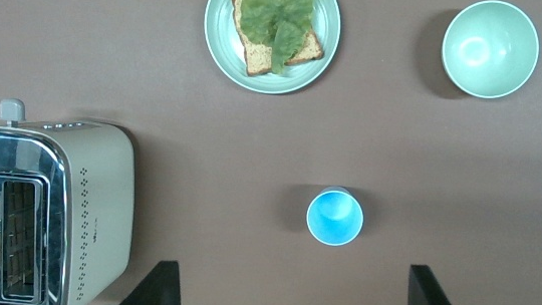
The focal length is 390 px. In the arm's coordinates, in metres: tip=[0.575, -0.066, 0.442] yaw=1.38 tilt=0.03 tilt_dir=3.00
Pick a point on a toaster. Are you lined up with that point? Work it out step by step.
Toaster: pixel (62, 174)
Where the gripper would land: (313, 163)
Offset right in the picture ≈ -0.280 m
Offset up in the picture ≈ 0.014 m (as if seen from straight overhead; perspective puts the point's pixel below the landing spot)
Picture right, in the arm's axes = (cos(yaw), sin(yaw)) = (cos(1.38), sin(1.38)) = (0.190, 0.982)
Picture up, in the arm's axes = (-sin(yaw), cos(yaw)) = (-0.982, 0.190)
Move = offset right × picture right + offset up × picture up = -0.280 × (0.190, 0.982) + 0.014 × (-0.982, 0.190) = (-0.067, -0.272) m
New position = tip + move = (0.575, -0.066) + (-0.067, -0.272) = (0.508, -0.338) m
Length of the move = √((-0.067)² + (-0.272)²) = 0.280 m
Lined up (within 0.02 m)? 0.280 ≥ 0.02, so no
